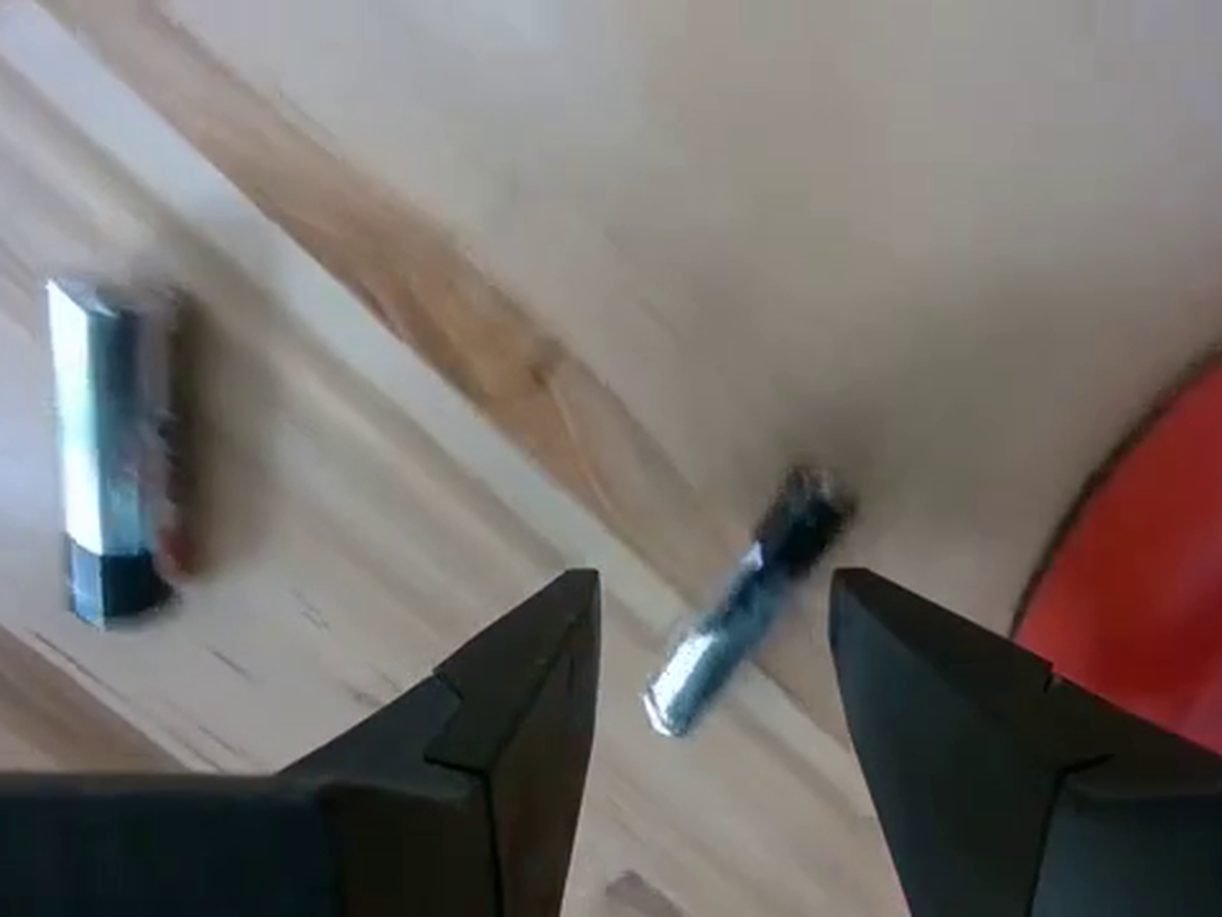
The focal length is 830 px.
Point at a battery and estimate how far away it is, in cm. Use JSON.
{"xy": [113, 319], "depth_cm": 11.9}
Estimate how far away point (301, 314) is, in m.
0.124
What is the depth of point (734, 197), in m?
0.114
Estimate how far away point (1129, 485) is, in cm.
11.4
